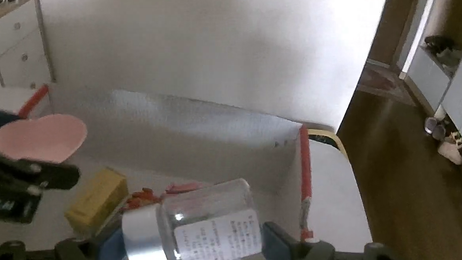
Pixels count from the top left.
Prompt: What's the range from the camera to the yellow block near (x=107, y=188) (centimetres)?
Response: 27.7 cm

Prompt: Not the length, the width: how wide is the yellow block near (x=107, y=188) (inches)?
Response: 1.4 in

